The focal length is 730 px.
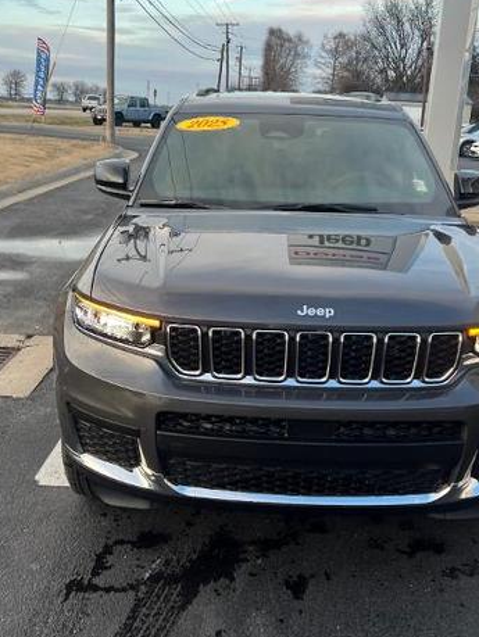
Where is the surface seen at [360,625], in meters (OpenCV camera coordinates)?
(0.42, 1.07, 2.58)

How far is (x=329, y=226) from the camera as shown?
332 centimetres

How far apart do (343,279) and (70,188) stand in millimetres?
12840

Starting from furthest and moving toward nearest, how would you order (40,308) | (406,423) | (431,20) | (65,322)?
(431,20)
(40,308)
(65,322)
(406,423)

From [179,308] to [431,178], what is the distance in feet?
6.90

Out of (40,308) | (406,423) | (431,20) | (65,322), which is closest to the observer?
(406,423)

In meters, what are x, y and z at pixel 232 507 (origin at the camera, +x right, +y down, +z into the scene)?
(-0.02, 0.65, 2.53)

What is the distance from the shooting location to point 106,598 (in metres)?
2.67

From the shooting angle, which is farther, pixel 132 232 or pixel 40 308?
pixel 40 308

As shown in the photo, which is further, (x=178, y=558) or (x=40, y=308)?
(x=40, y=308)

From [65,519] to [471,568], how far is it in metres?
1.68

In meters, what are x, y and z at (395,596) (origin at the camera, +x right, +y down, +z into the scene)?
(0.58, 1.03, 2.73)

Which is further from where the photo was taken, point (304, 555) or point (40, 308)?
point (40, 308)

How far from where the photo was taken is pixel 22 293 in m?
6.70

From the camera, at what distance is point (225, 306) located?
2482mm

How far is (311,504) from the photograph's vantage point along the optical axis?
2.48m

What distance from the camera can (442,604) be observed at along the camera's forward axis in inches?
106

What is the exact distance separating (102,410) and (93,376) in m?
0.12

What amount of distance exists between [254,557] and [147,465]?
2.34 feet

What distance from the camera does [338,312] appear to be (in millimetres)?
2449

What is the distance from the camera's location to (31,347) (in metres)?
5.30

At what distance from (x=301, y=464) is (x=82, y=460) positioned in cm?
81

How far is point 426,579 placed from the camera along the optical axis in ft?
9.28
